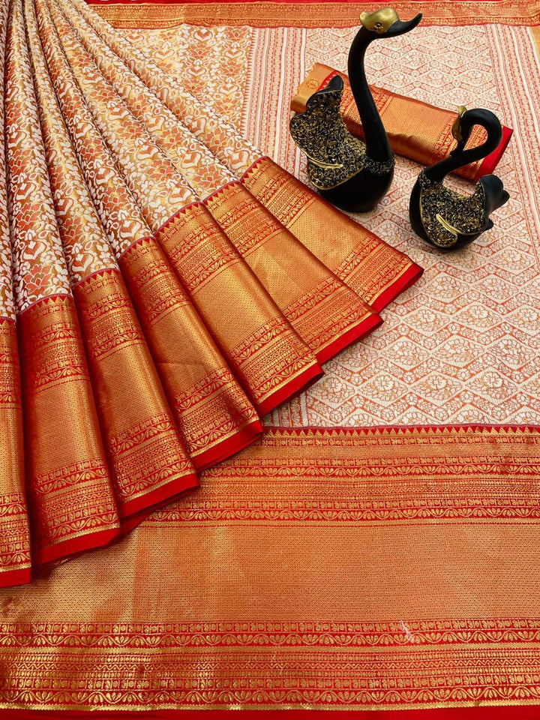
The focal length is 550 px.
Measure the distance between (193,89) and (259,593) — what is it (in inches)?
59.5

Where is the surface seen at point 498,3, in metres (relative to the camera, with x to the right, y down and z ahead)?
(0.85, -1.33, 2.05)

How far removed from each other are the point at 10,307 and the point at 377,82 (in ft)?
4.44

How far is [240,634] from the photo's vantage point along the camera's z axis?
0.90 metres

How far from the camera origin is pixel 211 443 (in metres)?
1.02

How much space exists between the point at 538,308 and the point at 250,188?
742mm

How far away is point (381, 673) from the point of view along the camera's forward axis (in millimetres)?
863

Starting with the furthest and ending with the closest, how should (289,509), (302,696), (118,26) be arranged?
(118,26), (289,509), (302,696)

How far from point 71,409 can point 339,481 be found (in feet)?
1.67

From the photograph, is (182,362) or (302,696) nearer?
(302,696)

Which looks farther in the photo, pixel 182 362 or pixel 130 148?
pixel 130 148

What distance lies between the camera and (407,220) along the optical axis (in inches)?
55.9

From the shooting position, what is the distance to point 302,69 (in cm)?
183

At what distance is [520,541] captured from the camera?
98cm

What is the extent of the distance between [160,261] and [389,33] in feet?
2.11

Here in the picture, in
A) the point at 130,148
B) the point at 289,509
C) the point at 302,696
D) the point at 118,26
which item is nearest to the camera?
the point at 302,696

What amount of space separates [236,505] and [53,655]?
0.37 m

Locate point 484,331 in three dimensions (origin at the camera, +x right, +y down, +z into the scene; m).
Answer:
(0.48, -0.06, 1.24)

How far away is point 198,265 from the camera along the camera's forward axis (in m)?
1.18

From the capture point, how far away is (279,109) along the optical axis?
5.57 feet

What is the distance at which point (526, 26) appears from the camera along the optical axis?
6.47 feet

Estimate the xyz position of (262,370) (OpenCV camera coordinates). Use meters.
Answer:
(-0.01, 0.02, 1.07)
